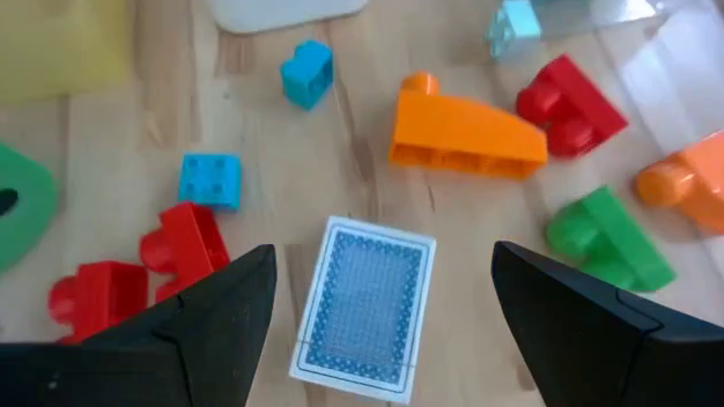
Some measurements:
Q1. is pixel (568, 191) closer than 0.6 meters to the camera
A1. yes

Q2. What depth would a depth sensor at the camera report for pixel (503, 91)? Reply in plain English.
A2. The camera sees pixel (503, 91) at a depth of 0.278 meters.

Q3. Find the distance between the blue-backed flat card located at (366, 306) and the camera. Reply in plain English.
A3. Looking through the camera, the blue-backed flat card located at (366, 306) is about 0.210 meters away.

Q4. Is the orange wedge block located at (466, 138) in excess of 0.4 meters from the lens?
A4. no

Q5. I'd like to know which is nearer the camera: pixel (322, 303) or pixel (204, 309). Reply in plain English.
A5. Of pixel (322, 303) and pixel (204, 309), the shallower in depth is pixel (204, 309).

Q6. What distance is pixel (377, 296) from the camera at? Reply in plain English.
A6. Along the camera's viewing axis, pixel (377, 296) is 0.212 meters out.

Q7. Depth estimate for pixel (19, 171), please. Reply in plain English.
A7. The camera is separated from pixel (19, 171) by 0.195 meters.

Q8. What's the distance from my viewpoint to pixel (716, 214)? Reply in plain English.
A8. From where the picture was taken, pixel (716, 214) is about 0.240 meters away.

